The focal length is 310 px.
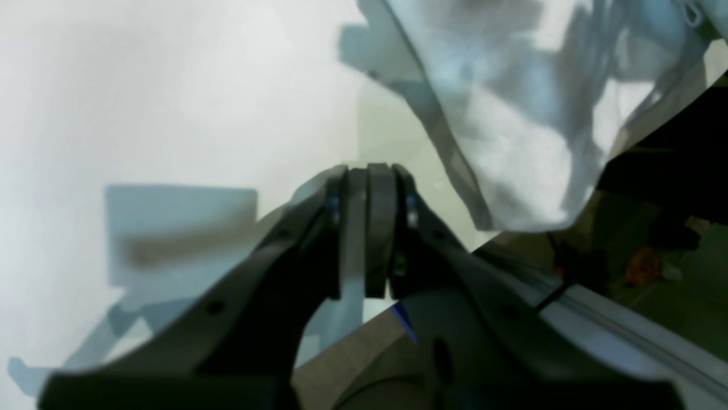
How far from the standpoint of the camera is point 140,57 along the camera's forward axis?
0.088 meters

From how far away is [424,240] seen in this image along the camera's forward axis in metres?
0.083

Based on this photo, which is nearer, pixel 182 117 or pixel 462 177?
pixel 182 117

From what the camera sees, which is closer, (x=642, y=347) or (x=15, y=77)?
(x=15, y=77)

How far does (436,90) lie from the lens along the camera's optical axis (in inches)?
4.98

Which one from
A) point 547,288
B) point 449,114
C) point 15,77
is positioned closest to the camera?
point 15,77

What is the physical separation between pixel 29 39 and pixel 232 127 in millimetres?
53

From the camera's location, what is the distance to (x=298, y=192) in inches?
4.69

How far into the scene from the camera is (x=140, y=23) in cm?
8.6

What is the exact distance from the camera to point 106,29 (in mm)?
84

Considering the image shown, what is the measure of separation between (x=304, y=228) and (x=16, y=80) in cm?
8.6

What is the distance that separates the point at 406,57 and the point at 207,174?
0.087m

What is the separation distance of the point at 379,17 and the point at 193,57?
0.065m

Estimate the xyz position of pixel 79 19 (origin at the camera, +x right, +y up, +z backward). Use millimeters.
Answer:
(-78, 51, -81)

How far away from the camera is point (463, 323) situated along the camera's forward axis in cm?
6.9

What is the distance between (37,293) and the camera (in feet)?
0.307

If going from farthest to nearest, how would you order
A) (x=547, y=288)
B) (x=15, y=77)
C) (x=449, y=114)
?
(x=547, y=288) > (x=449, y=114) > (x=15, y=77)

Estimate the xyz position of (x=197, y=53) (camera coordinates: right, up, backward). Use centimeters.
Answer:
(-5.2, 4.7, -9.3)

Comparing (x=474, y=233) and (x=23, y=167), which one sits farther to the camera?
(x=474, y=233)

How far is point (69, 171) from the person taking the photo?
0.089 metres

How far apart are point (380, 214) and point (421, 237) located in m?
0.014

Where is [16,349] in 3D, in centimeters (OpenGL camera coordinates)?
(-11.2, -4.5, -9.4)
